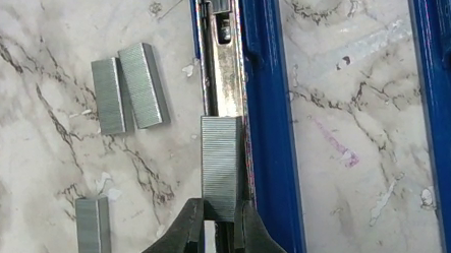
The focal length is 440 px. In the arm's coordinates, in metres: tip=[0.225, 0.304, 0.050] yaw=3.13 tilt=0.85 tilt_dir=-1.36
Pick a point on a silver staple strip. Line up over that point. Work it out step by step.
Silver staple strip: pixel (221, 127)
Going straight down, the gripper lands at: (251, 193)
Offset right in the image ≈ -0.001 m
Offset up in the image ≈ 0.028 m
Image right, in the arm's axes = (cos(yaw), sin(yaw)) = (cos(3.13), sin(3.13)) = (-1.000, 0.012)
Image up, in the arm's axes = (-sin(yaw), cos(yaw)) = (-0.012, -1.000)
Move = offset right × image right + offset up × image up = -0.001 × (-1.000, 0.012) + 0.028 × (-0.012, -1.000) = (0.001, -0.028) m
Goal = tip + move = (0.225, 0.304) + (0.001, -0.028) = (0.226, 0.276) m
Distance to move = √(0.001² + (-0.028)²) = 0.028 m
Lined up already (within 0.02 m)? 0.028 ≥ 0.02, so no
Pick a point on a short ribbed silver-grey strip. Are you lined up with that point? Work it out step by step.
Short ribbed silver-grey strip: pixel (137, 56)
Going straight down, the gripper lands at: (251, 193)
Offset right in the image ≈ -0.047 m
Offset up in the image ≈ 0.058 m
Image right, in the arm's axes = (cos(yaw), sin(yaw)) = (cos(3.13), sin(3.13)) = (-1.000, 0.012)
Image up, in the arm's axes = (-sin(yaw), cos(yaw)) = (-0.012, -1.000)
Move = offset right × image right + offset up × image up = -0.047 × (-1.000, 0.012) + 0.058 × (-0.012, -1.000) = (0.046, -0.059) m
Goal = tip + move = (0.225, 0.304) + (0.046, -0.059) = (0.271, 0.245) m
Distance to move = √(0.046² + (-0.059)²) = 0.075 m
Lined up (within 0.02 m)? 0.075 ≥ 0.02, so no
